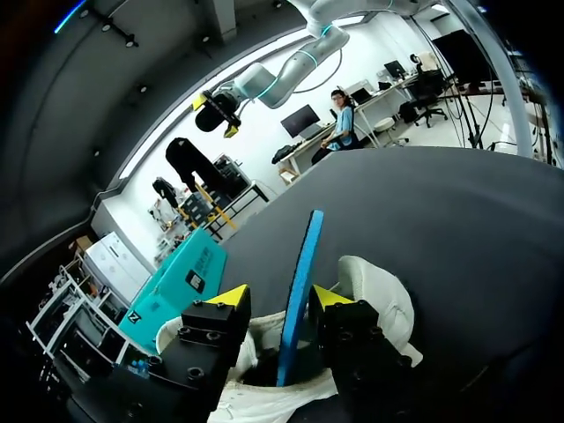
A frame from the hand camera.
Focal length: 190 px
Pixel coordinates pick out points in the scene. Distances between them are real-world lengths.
Between the spot at pixel (289, 109) and the spot at pixel (374, 71), the distance is 2.28 meters.
Between the spot at pixel (270, 70) and the spot at pixel (187, 126), the distance is 1.81 meters.
Between the spot at pixel (406, 183) and the spot at pixel (150, 177), the distance is 3.85 meters.
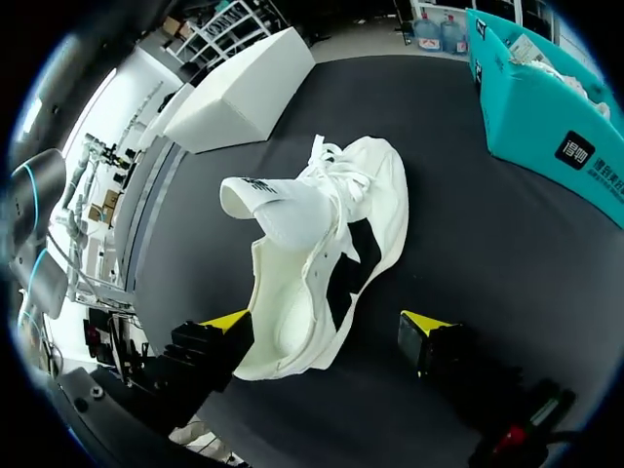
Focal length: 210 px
Between the spot at pixel (446, 293) and the spot at pixel (191, 207), the distance is 0.55 meters.
Between the spot at pixel (344, 97) and the spot at pixel (265, 288), the distance is 0.36 meters.
Between the spot at pixel (235, 166) and the spot at pixel (429, 228), the distance is 0.39 meters.
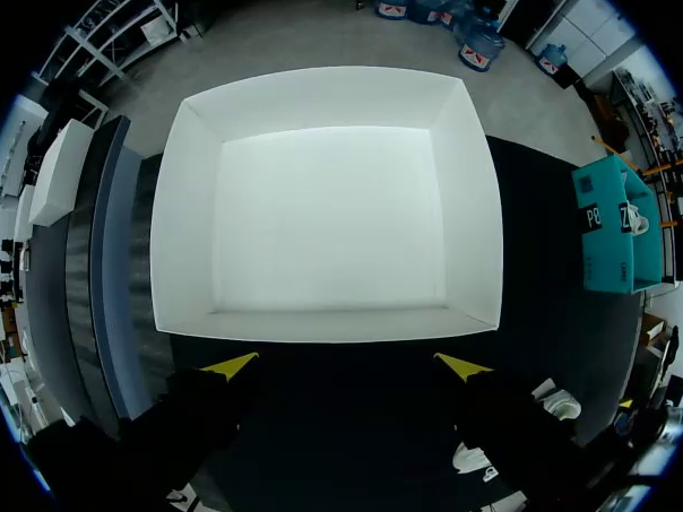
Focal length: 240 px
Between the spot at pixel (325, 409) and the white box at (327, 207), the distance is 0.32 meters.
Between the spot at pixel (276, 286) and the spot at pixel (403, 457), the distance is 0.40 meters.
Between the spot at pixel (359, 126) and the spot at pixel (333, 328), the distance is 0.32 meters.
